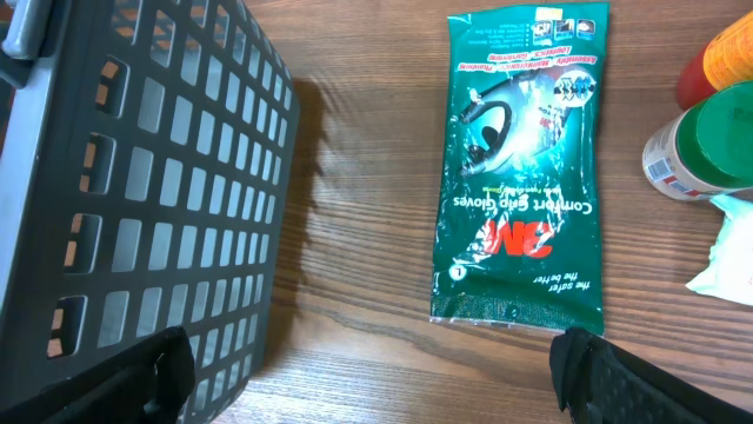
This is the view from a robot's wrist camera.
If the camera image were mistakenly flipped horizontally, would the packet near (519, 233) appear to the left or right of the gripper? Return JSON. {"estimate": "left"}
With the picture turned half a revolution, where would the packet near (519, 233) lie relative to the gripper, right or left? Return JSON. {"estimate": "left"}
